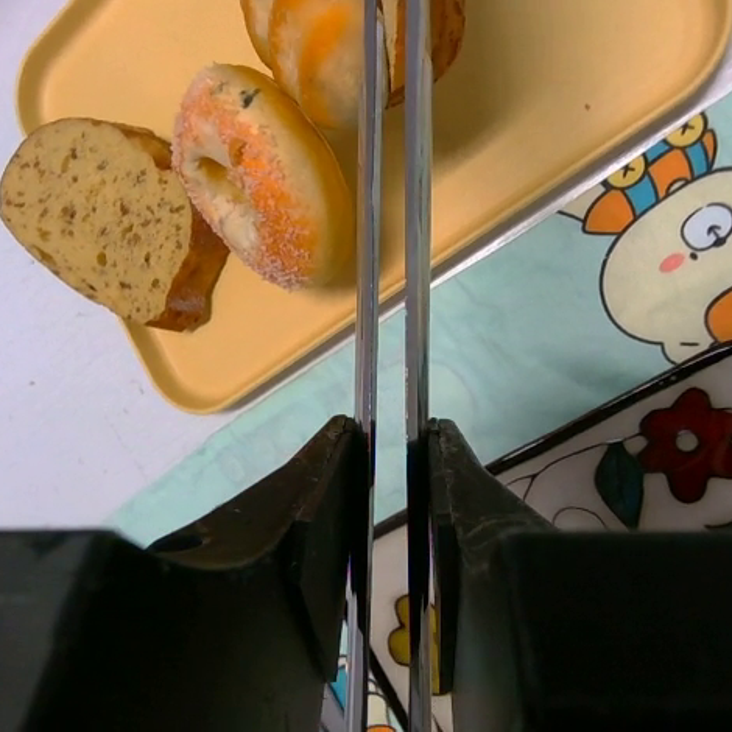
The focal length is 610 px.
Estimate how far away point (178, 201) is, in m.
0.283
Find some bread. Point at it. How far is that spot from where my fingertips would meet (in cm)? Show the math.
Where the fingertips would meet: at (393, 433), depth ≈ 14.9 cm
Bread: at (92, 198), depth ≈ 29.5 cm
Ahead = object depth − fingertip depth = 29.5 − 14.9 = 14.6 cm
Right of the fingertips ≈ -15.1 cm
Down from the fingertips ≈ -9.7 cm
Straight-line distance = √(ahead² + right² + down²) = √(14.6² + (-15.1)² + (-9.7)²) = 23.1 cm
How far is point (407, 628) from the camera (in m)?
0.280
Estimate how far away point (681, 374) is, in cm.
22.3
